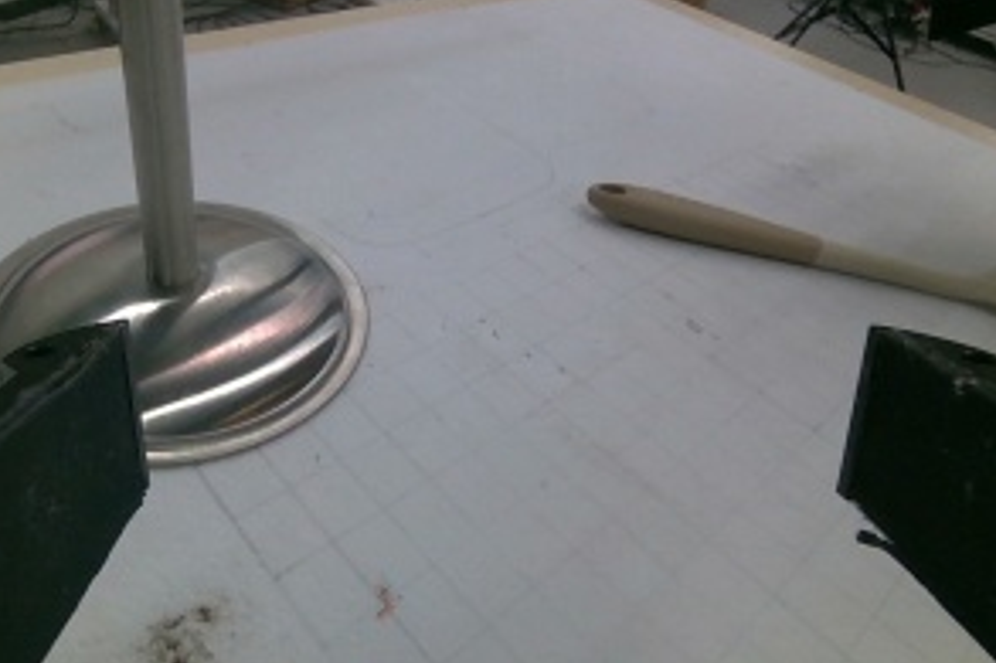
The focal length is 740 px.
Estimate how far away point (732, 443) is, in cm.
27.4
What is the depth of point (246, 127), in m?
0.41
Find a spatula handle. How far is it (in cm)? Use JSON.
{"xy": [644, 209], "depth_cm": 36.7}
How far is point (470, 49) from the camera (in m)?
0.54
